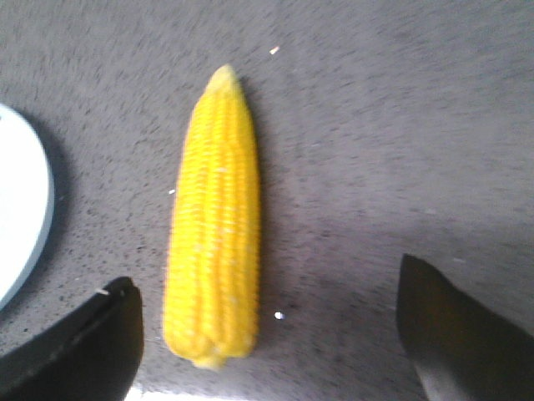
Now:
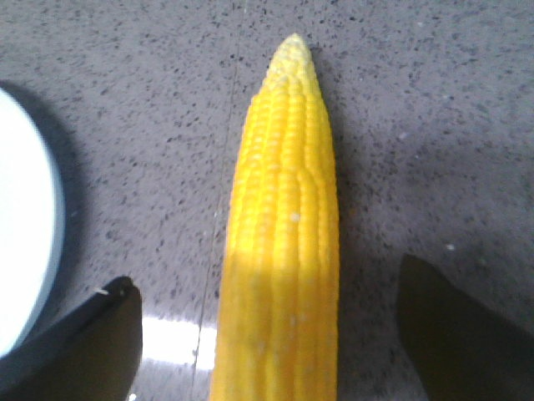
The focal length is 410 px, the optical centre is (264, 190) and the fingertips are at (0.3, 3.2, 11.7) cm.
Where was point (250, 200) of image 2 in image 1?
[192, 163]
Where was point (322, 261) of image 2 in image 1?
[242, 200]
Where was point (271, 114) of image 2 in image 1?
[207, 110]
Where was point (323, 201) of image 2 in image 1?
[243, 163]
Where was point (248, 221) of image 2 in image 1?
[190, 175]
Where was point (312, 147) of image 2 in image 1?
[235, 129]
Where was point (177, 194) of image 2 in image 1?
[143, 179]
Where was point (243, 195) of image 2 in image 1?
[187, 161]
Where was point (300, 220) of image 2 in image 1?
[226, 172]
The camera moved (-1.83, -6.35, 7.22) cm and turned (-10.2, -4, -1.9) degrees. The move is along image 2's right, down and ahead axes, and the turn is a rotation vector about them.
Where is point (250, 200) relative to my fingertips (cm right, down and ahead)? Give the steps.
Same point in image 1: (192, 163)
Lens distortion: small
Without the rotation = (192, 163) rotated by (10.2, 4, 1.9) degrees = (222, 87)
Shift in y = 87 − 200 = -113 px
Pixels from centre = 87 − 190 = -103 px
Depth = (focal length × move down − pixels from centre × move ahead) ÷ shift = (410 × (-6.35) − (-103) × 7.22) ÷ (-113) = (-2603.5 − (-743.66)) ÷ (-113) = -1859.84 ÷ (-113) = 16.5 cm
Right of the camera = (x − centre x) × depth ÷ focal length = (250 − 264) × 16.5 ÷ 410 = -0.6 cm
Down from the camera = (y − centre y) × depth ÷ focal length = (200 − 190) × 16.5 ÷ 410 = 0.4 cm
Offset = (right, down, depth) − fingertips = (-0.6, 0.4, 16.5) − (0.3, 3.2, 11.7) = (-0.9, -2.8, 4.8) cm
Would closing now pinch that exact spot? no
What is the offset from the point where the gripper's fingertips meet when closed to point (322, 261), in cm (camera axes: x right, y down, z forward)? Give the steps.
Same point in image 1: (242, 200)
Lens distortion: small
Without the rotation = (242, 200) rotated by (10.2, 4, 1.9) degrees = (272, 126)
Shift in y = 126 − 261 = -135 px
Pixels from centre = 126 − 190 = -64 px
Depth = (focal length × move down − pixels from centre × move ahead) ÷ shift = (410 × (-6.35) − (-64) × 7.22) ÷ (-135) = (-2603.5 − (-462.08)) ÷ (-135) = -2141.42 ÷ (-135) = 15.9 cm
Right of the camera = (x − centre x) × depth ÷ focal length = (322 − 264) × 15.9 ÷ 410 = 2.2 cm
Down from the camera = (y − centre y) × depth ÷ focal length = (261 − 190) × 15.9 ÷ 410 = 2.8 cm
Offset = (right, down, depth) − fingertips = (2.2, 2.8, 15.9) − (0.3, 3.2, 11.7) = (1.9, -0.4, 4.2) cm
Would closing now pinch that exact spot? no
